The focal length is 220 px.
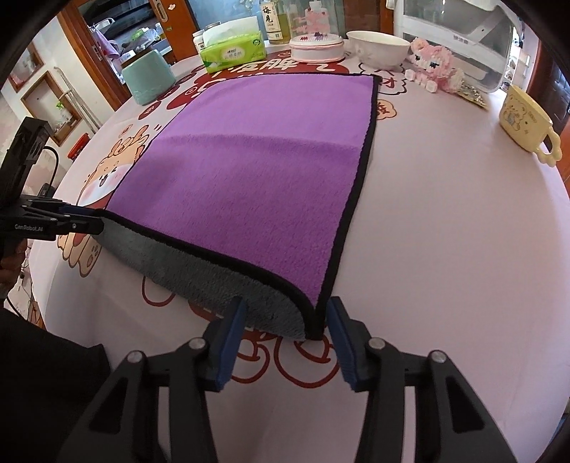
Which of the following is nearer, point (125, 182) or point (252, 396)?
point (252, 396)

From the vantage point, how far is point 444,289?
4.85 inches

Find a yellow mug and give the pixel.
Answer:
[527, 123]

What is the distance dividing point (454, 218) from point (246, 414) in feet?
0.719

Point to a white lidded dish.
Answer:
(315, 46)

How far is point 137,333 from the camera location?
0.147 metres

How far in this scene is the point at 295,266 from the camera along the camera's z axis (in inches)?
5.77

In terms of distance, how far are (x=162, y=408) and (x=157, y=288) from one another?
0.105 m

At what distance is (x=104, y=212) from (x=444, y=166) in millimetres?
374

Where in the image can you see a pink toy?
[434, 71]

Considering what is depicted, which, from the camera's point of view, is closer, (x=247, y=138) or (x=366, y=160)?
(x=366, y=160)

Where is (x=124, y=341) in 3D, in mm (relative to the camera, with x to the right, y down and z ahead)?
(-150, 90, 145)

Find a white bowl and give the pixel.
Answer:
(377, 48)

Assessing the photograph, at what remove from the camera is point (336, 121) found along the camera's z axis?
7.90 inches

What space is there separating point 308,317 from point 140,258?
151 mm

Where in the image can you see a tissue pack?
[231, 51]

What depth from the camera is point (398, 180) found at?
0.540ft

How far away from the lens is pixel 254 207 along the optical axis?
6.77 inches

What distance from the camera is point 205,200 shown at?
0.185 meters

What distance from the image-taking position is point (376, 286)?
0.135m

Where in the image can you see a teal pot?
(148, 80)

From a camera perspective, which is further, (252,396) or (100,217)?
(100,217)

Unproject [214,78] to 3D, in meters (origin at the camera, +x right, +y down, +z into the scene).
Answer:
(-0.148, -0.343, 0.333)
